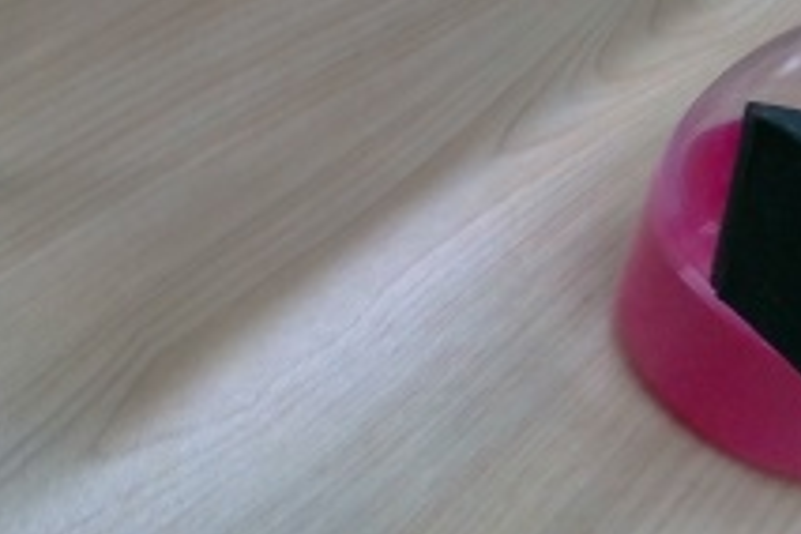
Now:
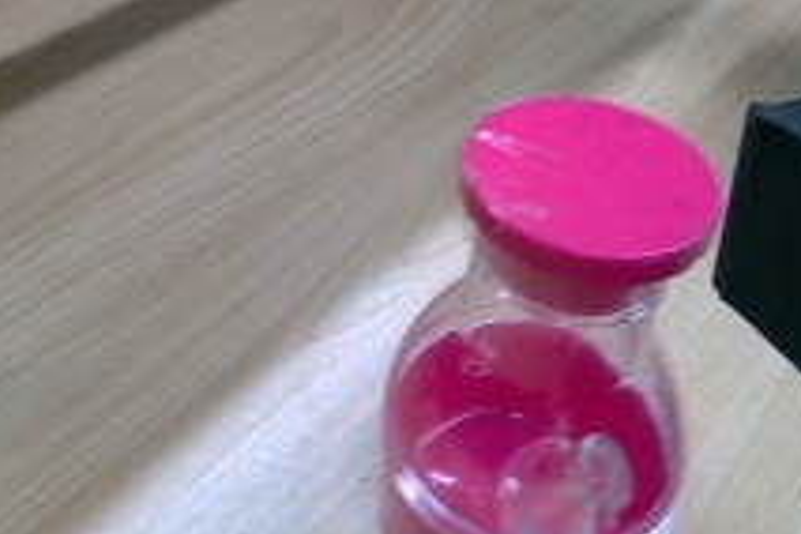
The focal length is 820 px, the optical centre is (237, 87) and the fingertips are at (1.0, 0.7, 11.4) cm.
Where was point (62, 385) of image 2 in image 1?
[215, 183]
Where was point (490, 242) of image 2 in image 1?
out of view
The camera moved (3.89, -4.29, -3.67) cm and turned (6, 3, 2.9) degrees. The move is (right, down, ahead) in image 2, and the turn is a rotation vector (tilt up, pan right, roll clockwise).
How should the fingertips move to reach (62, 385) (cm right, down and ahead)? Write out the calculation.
Match in image 1: (215, 183)
Lens distortion: small
Corrected for the turn = (215, 183) rotated by (-6, -3, -2.9) degrees = (178, 274)
Shift in x = 178 - 62 = 116 px
Pixels from centre = 178 - 237 = -59 px
Depth = (focal length * move right - pixels from centre * move ahead) / shift = (820 * 3.89 - (-59) * (-3.67)) / 116 = (3189.8 - 216.53) / 116 = 2973.27 / 116 = 25.6 cm
Right of the camera = (x - centre x) * depth / focal length = (62 - 237) * 25.6 / 820 = -5.5 cm
Down from the camera = (y - centre y) * depth / focal length = (385 - 87) * 25.6 / 820 = 9.3 cm
From the fingertips = (right, down, depth) - fingertips = (-5.5, 9.3, 25.6) - (1.0, 0.7, 11.4) = (-6.5, 8.6, 14.2) cm
If I closed now, would that point be between the fingertips? no
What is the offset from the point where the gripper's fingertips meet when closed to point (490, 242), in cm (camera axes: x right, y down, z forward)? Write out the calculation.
Match in image 1: out of view, so can't triangulate
Depth ≈ 13.9 cm
Right of the camera = (x - centre x) * depth / focal length = (490 - 237) * 13.9 / 820 = 4.3 cm
Down from the camera = (y - centre y) * depth / focal length = (242 - 87) * 13.9 / 820 = 2.6 cm
From the fingertips = (right, down, depth) - fingertips = (4.3, 2.6, 13.9) - (1.0, 0.7, 11.4) = (3.3, 1.9, 2.5) cm
If I closed now, would that point be between the fingertips? no
